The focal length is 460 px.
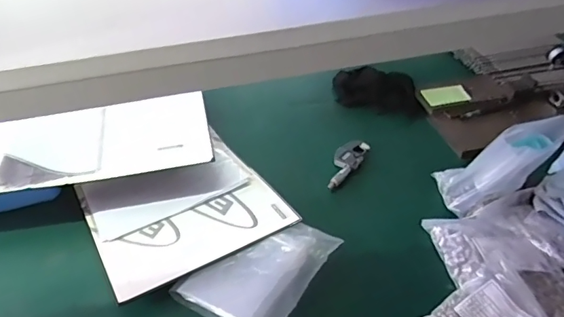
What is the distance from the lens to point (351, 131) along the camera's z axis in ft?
3.576

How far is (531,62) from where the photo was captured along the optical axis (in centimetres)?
120.1

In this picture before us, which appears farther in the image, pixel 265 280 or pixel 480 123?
pixel 480 123

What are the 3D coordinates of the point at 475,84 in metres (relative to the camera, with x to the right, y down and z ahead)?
(0.499, -0.192, 1.287)

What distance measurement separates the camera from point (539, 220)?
81.2cm

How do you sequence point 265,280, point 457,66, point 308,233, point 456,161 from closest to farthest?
point 265,280 < point 308,233 < point 456,161 < point 457,66

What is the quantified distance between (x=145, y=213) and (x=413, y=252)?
0.491 meters

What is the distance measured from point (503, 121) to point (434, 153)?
0.564ft

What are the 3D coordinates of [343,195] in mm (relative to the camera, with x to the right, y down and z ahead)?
(117, 76, 933)

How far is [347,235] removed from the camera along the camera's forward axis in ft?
2.785

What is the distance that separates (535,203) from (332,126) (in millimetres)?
432

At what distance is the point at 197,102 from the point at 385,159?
43.1cm

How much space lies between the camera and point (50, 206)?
0.904 m

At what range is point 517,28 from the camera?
1.149 meters

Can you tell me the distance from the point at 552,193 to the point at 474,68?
59.1 centimetres

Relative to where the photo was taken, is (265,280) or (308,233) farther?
(308,233)

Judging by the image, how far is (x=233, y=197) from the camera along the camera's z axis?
879 millimetres

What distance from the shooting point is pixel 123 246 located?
2.556ft

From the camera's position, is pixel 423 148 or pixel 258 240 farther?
pixel 423 148

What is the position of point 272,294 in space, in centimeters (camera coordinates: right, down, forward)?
(-1.7, 21.5, 71.5)

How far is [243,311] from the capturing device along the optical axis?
0.691m

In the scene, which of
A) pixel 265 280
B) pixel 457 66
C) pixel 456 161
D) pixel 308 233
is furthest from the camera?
pixel 457 66

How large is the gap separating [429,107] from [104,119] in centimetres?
75.5
